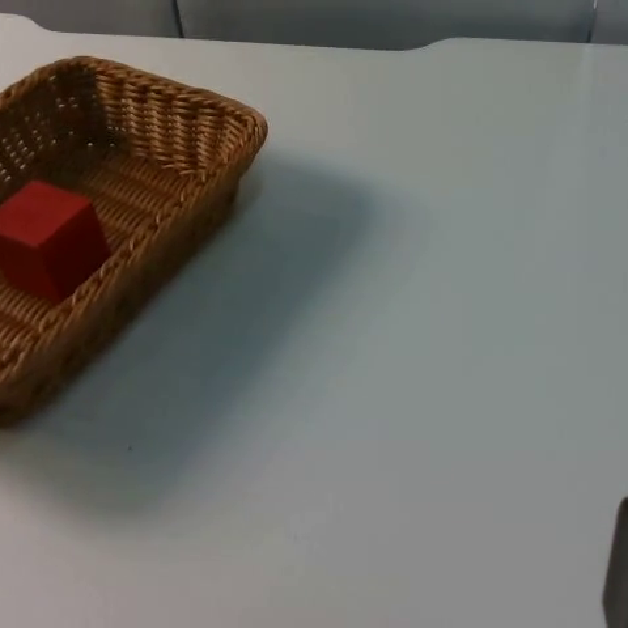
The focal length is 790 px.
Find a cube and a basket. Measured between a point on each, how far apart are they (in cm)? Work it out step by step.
Cube: at (45, 237), depth ~ 49.4 cm
Basket: at (230, 164), depth ~ 53.8 cm
Difference across the image ~ 12.0 cm
Depth difference = 53.8 - 49.4 = 4.4 cm
Distance = sqrt(difference across the image**2 + depth difference**2) = sqrt(12.0**2 + 4.4**2) = 12.8 cm
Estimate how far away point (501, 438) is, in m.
0.46
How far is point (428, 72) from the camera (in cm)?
72.2
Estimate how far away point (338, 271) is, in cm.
55.2
